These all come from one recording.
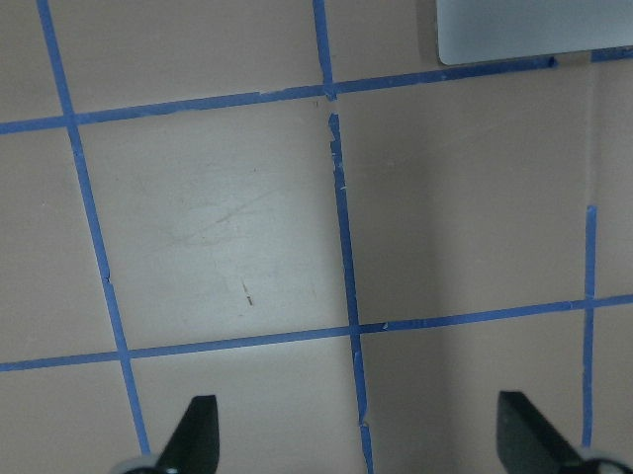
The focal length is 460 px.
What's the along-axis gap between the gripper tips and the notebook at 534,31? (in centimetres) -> Roughly 26.7 cm.
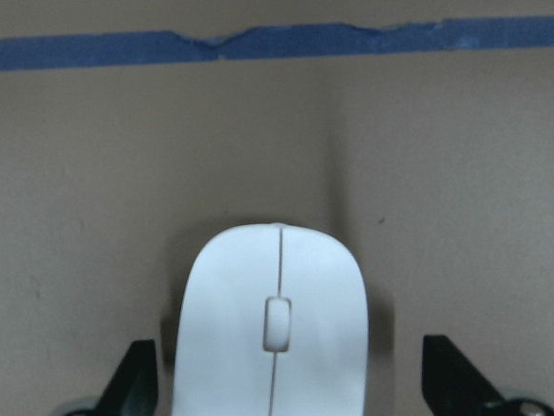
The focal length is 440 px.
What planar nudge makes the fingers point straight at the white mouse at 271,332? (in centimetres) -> Left by 0.7 cm, then up by 1.8 cm.
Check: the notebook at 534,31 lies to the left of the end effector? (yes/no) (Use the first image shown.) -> No.
